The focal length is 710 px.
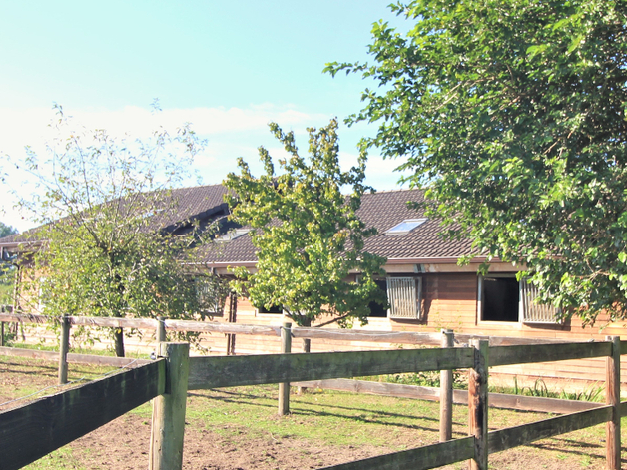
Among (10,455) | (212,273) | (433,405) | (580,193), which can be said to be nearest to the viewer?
(10,455)

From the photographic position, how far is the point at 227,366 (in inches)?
135

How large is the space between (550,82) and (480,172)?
55.3 inches

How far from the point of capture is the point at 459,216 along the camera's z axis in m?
10.0

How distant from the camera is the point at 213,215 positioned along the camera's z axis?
29.4 meters

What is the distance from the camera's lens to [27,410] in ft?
7.25

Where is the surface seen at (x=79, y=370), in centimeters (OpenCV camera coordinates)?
(-487, 287, 1543)

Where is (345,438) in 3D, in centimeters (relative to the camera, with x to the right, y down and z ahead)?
(41, 251, 869)

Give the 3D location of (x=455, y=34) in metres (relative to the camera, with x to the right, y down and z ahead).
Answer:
(1.93, -2.69, 9.56)

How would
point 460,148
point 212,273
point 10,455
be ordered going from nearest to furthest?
point 10,455, point 460,148, point 212,273

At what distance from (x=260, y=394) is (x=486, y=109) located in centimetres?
660

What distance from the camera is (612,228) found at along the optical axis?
24.9 feet

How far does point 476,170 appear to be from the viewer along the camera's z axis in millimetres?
9134

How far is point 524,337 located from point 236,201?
6.91 metres

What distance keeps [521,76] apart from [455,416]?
4.91 meters

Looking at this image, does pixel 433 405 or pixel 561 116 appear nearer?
pixel 561 116

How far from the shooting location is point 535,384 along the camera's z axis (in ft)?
46.8

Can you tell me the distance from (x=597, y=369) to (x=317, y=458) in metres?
8.45

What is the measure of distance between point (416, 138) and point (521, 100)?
5.65ft

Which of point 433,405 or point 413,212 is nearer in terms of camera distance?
point 433,405

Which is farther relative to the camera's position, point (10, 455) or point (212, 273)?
point (212, 273)

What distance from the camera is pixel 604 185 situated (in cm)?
749

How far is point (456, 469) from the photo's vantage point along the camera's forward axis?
23.6 ft
